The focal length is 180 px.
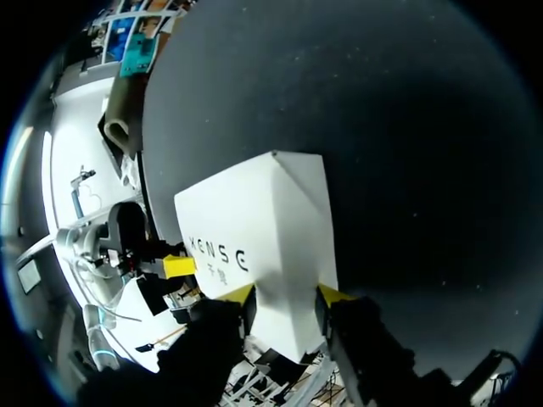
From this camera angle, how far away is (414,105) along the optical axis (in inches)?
2.40

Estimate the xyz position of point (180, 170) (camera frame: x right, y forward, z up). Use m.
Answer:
(-0.182, 0.270, 0.082)

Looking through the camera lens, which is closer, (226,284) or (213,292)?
(226,284)

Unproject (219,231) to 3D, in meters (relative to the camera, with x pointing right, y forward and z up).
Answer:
(-0.045, 0.120, -0.010)

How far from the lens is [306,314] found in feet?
0.318

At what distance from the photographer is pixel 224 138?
0.166 metres

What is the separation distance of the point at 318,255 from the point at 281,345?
0.075 meters

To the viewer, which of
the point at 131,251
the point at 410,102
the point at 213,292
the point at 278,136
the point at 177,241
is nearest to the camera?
the point at 410,102

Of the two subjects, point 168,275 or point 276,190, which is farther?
point 168,275

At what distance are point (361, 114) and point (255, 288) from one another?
12.3 cm

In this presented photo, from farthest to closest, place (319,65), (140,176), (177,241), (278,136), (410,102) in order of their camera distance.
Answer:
(140,176) → (177,241) → (278,136) → (319,65) → (410,102)

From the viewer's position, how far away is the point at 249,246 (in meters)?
0.098

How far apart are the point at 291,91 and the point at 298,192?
79 mm

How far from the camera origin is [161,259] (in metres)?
0.175

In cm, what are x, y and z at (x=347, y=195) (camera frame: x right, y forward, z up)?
(4.0, 10.5, 1.3)

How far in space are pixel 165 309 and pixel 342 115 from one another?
3.323 m

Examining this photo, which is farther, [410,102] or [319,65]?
[319,65]

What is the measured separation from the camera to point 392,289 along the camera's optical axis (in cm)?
10.0

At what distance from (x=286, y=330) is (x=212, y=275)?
9.2 cm

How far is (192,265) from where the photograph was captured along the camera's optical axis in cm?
19.6

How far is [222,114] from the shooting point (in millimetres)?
157

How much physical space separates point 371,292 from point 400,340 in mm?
64

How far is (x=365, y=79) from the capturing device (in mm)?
72
